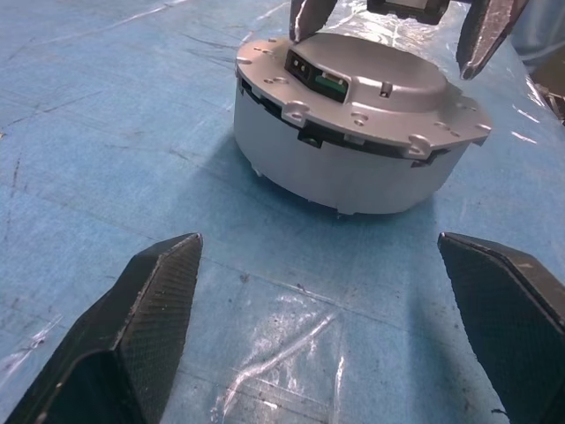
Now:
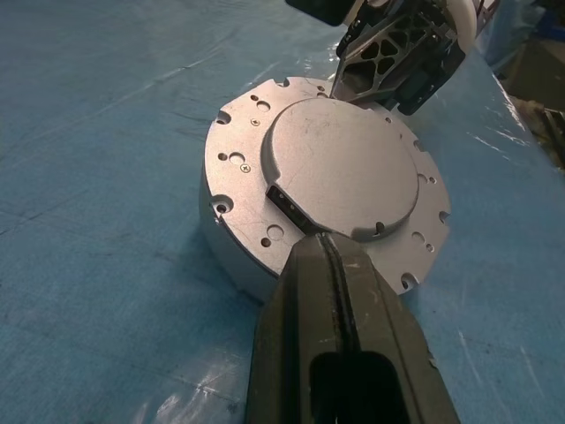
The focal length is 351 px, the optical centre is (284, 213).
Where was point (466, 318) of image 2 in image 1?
[464, 230]
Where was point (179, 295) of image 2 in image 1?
[193, 185]
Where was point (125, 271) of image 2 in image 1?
[140, 162]
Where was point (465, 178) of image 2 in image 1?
hidden
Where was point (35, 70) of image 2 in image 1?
out of view
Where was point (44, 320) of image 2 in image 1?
[63, 193]
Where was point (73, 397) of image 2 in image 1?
[93, 256]
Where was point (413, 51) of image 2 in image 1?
out of view
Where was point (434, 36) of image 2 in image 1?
out of view
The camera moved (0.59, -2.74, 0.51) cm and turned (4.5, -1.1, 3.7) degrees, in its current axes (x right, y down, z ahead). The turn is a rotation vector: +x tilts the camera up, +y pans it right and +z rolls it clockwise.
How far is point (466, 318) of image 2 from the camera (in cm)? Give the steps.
Same point in image 1: (464, 230)
Lens distortion: small
Without the rotation = (464, 230) rotated by (-4.5, 1.1, -3.7) degrees = (475, 246)
Shift in y = 246 - 318 = -72 px
Pixels from centre = 246 - 213 = 33 px
Depth = (focal length × move down - pixels from centre × move ahead) / shift = (351 × (-2.74) - 33 × 0.51) / (-72) = (-961.74 - 16.83) / (-72) = -978.57 / (-72) = 13.6 cm
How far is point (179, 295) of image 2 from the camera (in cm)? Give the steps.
Same point in image 1: (193, 185)
Lens distortion: small
Without the rotation = (193, 185) rotated by (-4.5, 1.1, -3.7) degrees = (200, 218)
Shift in y = 218 - 295 = -77 px
Pixels from centre = 218 - 213 = 5 px
Depth = (focal length × move down - pixels from centre × move ahead) / shift = (351 × (-2.74) - 5 × 0.51) / (-77) = (-961.74 - 2.55) / (-77) = -964.29 / (-77) = 12.5 cm
